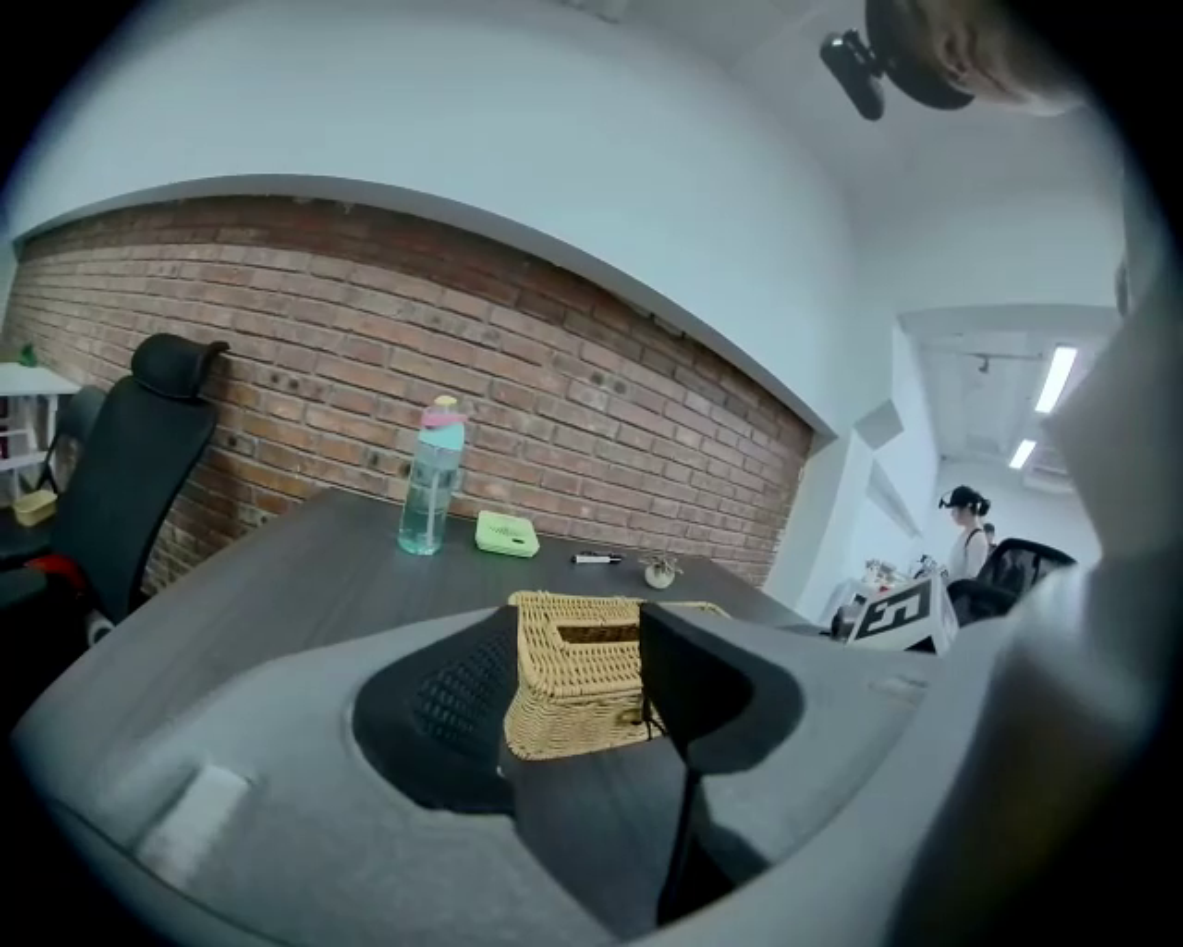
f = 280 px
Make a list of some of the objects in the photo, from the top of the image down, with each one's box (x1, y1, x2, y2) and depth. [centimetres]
- clear water bottle: [397, 396, 464, 555], 42.9 cm
- green soap dish: [475, 510, 540, 557], 56.5 cm

